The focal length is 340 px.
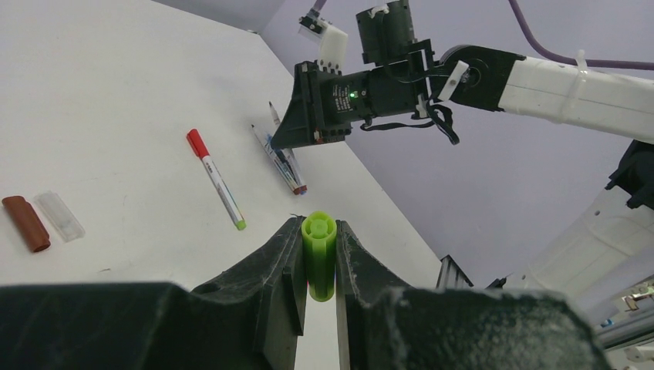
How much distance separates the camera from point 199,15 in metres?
0.677

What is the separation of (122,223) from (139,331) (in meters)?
0.299

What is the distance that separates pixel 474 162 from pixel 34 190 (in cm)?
69.6

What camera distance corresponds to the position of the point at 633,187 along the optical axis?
0.376m

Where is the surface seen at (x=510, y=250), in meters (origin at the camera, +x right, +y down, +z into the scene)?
(0.379, 0.132, 0.705)

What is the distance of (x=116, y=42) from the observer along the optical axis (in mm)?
419

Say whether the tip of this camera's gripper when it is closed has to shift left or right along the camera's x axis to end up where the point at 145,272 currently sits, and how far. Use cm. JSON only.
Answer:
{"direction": "left", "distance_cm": 14.7}

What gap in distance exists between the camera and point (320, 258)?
0.391ft

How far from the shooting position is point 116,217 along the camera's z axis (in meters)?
0.281

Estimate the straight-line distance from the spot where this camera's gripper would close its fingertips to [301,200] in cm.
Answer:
35.5

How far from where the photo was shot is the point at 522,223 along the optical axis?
2.249ft

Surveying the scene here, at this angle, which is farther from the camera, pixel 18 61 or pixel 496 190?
pixel 496 190

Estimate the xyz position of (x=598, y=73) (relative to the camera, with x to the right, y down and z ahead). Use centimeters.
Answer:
(26.8, -11.5, 33.1)

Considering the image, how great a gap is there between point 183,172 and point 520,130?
2.026 ft

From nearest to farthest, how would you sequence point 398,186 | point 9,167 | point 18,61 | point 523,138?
point 9,167, point 18,61, point 523,138, point 398,186

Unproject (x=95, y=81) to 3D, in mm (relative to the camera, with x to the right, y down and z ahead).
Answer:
(-254, -115, 355)

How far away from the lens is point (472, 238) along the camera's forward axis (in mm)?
731

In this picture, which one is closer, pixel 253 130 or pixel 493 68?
pixel 493 68

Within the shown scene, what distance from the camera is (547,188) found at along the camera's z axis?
2.152 ft

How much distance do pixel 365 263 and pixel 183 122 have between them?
0.393 metres

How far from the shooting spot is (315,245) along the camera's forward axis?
116 millimetres

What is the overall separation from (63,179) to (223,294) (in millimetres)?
283

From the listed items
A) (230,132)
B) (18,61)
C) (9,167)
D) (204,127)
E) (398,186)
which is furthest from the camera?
(398,186)

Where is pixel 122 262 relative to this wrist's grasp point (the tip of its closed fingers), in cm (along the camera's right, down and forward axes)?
(-16.2, 4.2, 11.4)

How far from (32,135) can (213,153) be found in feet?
0.584

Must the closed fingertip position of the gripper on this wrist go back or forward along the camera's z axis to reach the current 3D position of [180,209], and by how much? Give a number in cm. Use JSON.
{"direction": "forward", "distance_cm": 18.4}

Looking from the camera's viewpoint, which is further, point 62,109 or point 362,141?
point 362,141
